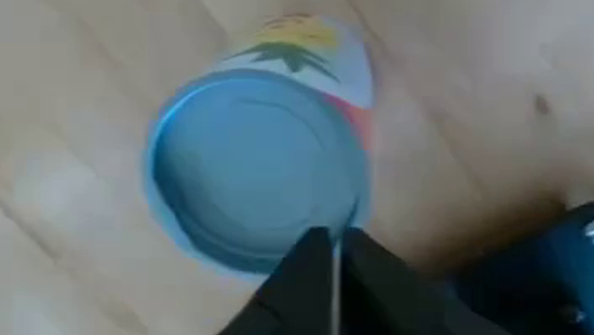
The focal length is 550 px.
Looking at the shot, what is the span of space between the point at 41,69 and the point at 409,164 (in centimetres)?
16.7

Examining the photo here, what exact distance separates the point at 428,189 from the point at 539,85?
0.06 metres

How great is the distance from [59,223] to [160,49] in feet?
0.37

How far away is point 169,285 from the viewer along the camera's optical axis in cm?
28.2

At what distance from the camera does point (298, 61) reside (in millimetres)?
149

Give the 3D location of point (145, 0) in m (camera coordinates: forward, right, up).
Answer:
(0.218, -0.061, 0.068)

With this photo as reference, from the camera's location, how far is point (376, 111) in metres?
0.22

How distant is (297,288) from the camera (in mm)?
74

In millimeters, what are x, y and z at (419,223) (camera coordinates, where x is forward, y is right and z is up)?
(242, 54, -24)

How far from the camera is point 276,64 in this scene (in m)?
0.14

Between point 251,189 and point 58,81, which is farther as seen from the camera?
point 58,81

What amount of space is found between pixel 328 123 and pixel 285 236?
36mm

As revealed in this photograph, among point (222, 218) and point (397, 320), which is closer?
point (397, 320)

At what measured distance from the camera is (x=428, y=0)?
20.1 centimetres

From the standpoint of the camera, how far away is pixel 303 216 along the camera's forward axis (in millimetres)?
154

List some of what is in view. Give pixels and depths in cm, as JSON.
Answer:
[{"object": "can", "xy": [258, 174], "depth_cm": 15.5}]

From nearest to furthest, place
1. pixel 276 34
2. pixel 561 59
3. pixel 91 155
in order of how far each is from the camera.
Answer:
pixel 276 34
pixel 561 59
pixel 91 155

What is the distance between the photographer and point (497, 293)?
220 mm
